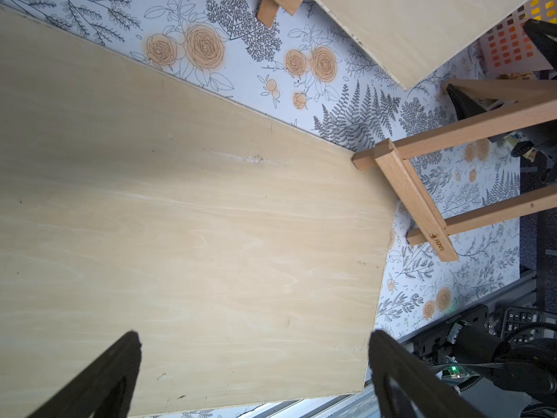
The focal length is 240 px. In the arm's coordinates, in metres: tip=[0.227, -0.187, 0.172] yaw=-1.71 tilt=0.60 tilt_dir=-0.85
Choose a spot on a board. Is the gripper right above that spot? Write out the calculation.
Board: pixel (145, 209)
Where the gripper would land: (190, 258)
Offset right in the image ≈ -0.040 m
Offset up in the image ≈ 0.046 m
Image right, in the arm's axes = (cos(yaw), sin(yaw)) = (cos(-1.71), sin(-1.71)) = (-0.139, -0.990)
Image up, in the arm's axes = (-sin(yaw), cos(yaw)) = (0.990, -0.139)
Move = offset right × image right + offset up × image up = -0.040 × (-0.139, -0.990) + 0.046 × (0.990, -0.139) = (0.051, 0.033) m
Target = tip + move = (0.227, -0.187) + (0.051, 0.033) = (0.278, -0.154) m
Length of the move = √(0.051² + 0.033²) = 0.061 m
Lined up (within 0.02 m)? 0.061 ≥ 0.02, so no
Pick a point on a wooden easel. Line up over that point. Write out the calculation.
Wooden easel: pixel (491, 124)
Where the gripper would land: (190, 258)
Offset right in the image ≈ 0.275 m
Offset up in the image ≈ 0.122 m
Image right, in the arm's axes = (cos(yaw), sin(yaw)) = (cos(-1.71), sin(-1.71)) = (-0.139, -0.990)
Image up, in the arm's axes = (-sin(yaw), cos(yaw)) = (0.990, -0.139)
Move = offset right × image right + offset up × image up = 0.275 × (-0.139, -0.990) + 0.122 × (0.990, -0.139) = (0.083, -0.289) m
Target = tip + move = (0.227, -0.187) + (0.083, -0.289) = (0.310, -0.476) m
Length of the move = √(0.083² + (-0.289)²) = 0.301 m
Lined up already (within 0.02 m)? 0.301 ≥ 0.02, so no
